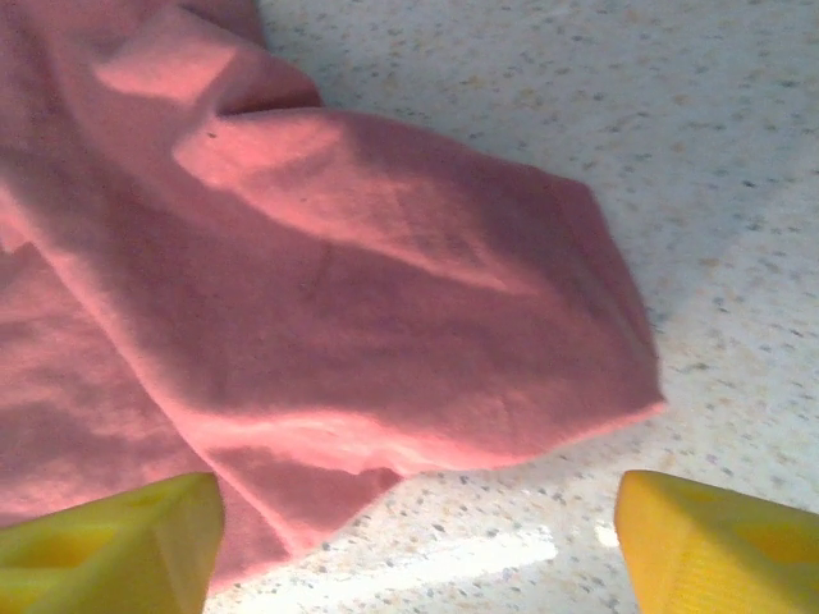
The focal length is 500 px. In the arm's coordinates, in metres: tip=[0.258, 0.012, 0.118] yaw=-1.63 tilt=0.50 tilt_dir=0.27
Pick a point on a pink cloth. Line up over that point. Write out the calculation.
Pink cloth: at (309, 301)
Spot straight below the gripper: (457, 419)
Gap right in the image ≈ -0.057 m
Gap up in the image ≈ 0.041 m
Image right, in the arm's axes = (cos(yaw), sin(yaw)) = (cos(-1.63), sin(-1.63)) = (-0.059, -0.998)
Image up, in the arm's axes = (-sin(yaw), cos(yaw)) = (0.998, -0.059)
Move = gap right × image right + gap up × image up = -0.057 × (-0.059, -0.998) + 0.041 × (0.998, -0.059) = (0.044, 0.054) m
Target = tip + move = (0.258, 0.012) + (0.044, 0.054) = (0.302, 0.066) m
Length of the move = √(0.044² + 0.054²) = 0.070 m
Lined up to begin with (within 0.02 m)? 0.070 ≥ 0.02, so no
